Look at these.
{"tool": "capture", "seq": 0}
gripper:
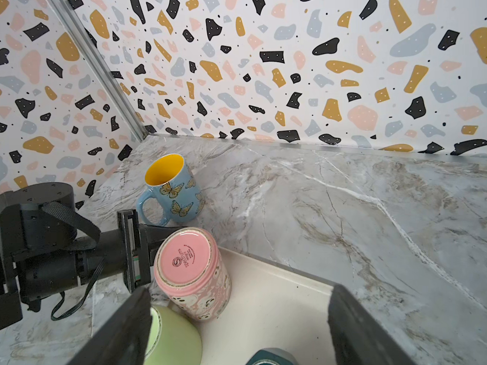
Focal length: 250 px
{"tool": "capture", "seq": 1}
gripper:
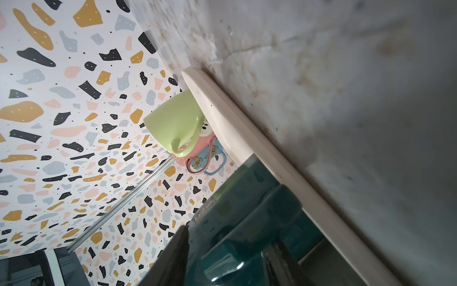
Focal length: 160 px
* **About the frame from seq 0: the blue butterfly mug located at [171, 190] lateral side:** Left.
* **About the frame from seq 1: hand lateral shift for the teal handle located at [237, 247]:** Right: 0.7 centimeters.
